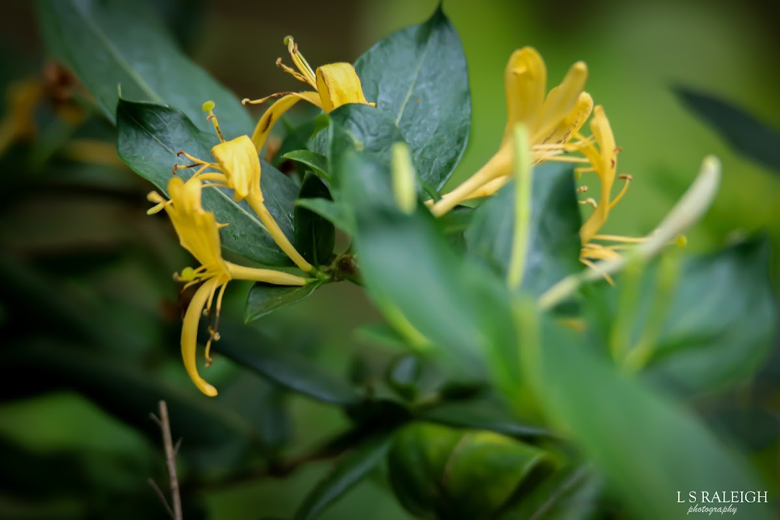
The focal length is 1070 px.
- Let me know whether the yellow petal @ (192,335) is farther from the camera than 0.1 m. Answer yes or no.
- Yes.
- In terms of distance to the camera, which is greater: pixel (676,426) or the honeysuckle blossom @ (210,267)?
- The honeysuckle blossom @ (210,267) is the farther one.
